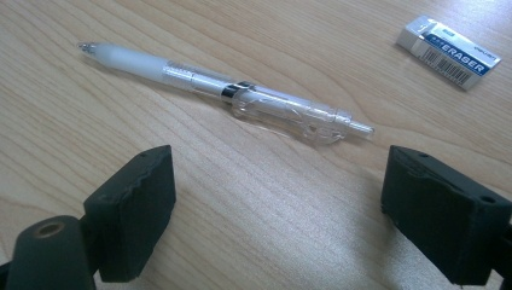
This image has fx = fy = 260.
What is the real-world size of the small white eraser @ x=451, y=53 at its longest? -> 4.2 centimetres
